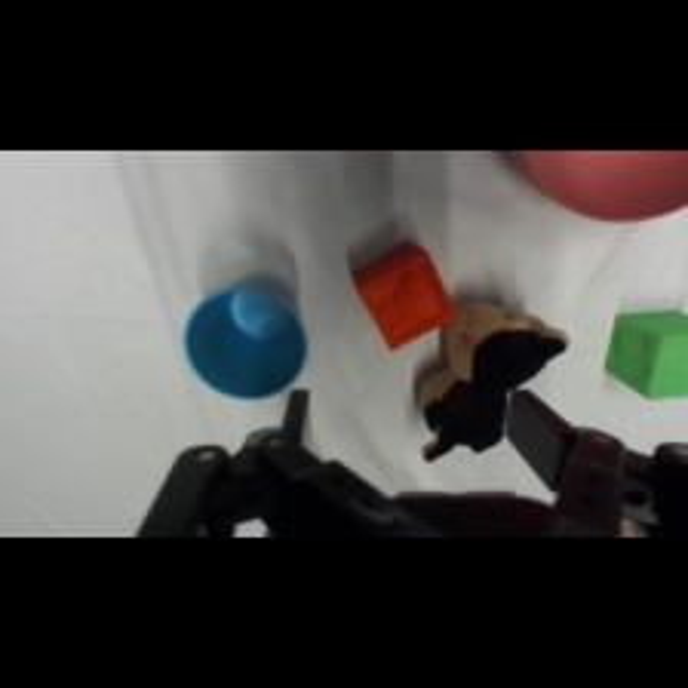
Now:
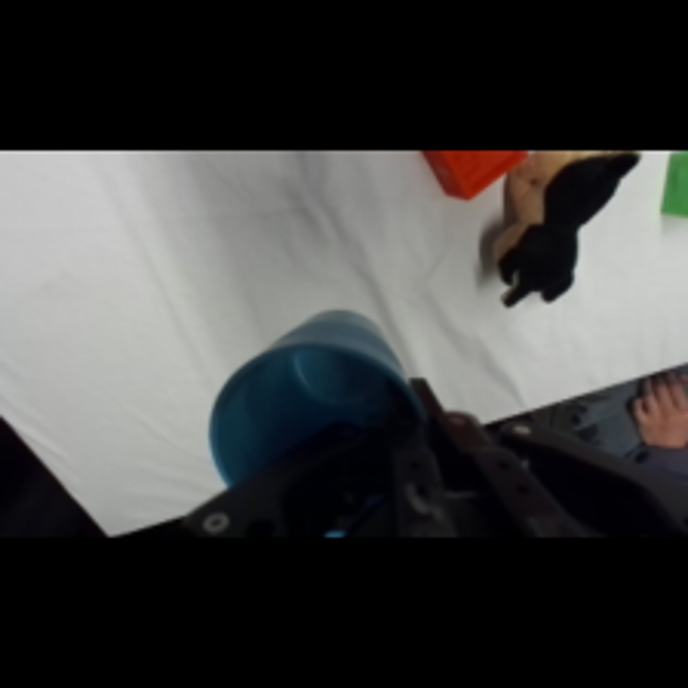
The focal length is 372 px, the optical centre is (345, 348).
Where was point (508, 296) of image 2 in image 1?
[428, 450]
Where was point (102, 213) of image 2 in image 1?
[1, 302]
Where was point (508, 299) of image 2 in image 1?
[428, 453]
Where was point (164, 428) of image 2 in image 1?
[53, 522]
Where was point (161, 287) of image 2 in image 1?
[61, 381]
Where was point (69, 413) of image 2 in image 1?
out of view
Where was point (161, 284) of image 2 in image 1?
[61, 378]
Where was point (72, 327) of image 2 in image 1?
out of view
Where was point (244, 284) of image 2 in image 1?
[154, 388]
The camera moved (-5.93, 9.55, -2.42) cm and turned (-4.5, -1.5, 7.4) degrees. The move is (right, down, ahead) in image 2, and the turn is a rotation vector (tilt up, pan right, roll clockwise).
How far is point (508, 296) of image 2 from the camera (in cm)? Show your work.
Same point in image 1: (428, 450)
Lens distortion: small
Without the rotation = (428, 450) rotated by (4.5, 1.5, -7.4) degrees = (447, 408)
Parallax in y = 408 - 296 = 112 px
Pixels from centre = 408 - 348 = 60 px
Depth = (focal length * move down - pixels from centre * move ahead) / parallax = (372 * 9.55 - 60 * (-2.42)) / 112 = (3552.6 - (-145.2)) / 112 = 3697.8 / 112 = 33.0 cm
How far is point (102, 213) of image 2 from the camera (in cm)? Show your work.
Same point in image 1: (1, 302)
Lens distortion: small
Without the rotation = (1, 302) rotated by (4.5, 1.5, -7.4) degrees = (11, 317)
Parallax in y = 317 - 213 = 104 px
Pixels from centre = 317 - 348 = -31 px
Depth = (focal length * move down - pixels from centre * move ahead) / parallax = (372 * 9.55 - (-31) * (-2.42)) / 104 = (3552.6 - 75.02) / 104 = 3477.58 / 104 = 33.4 cm
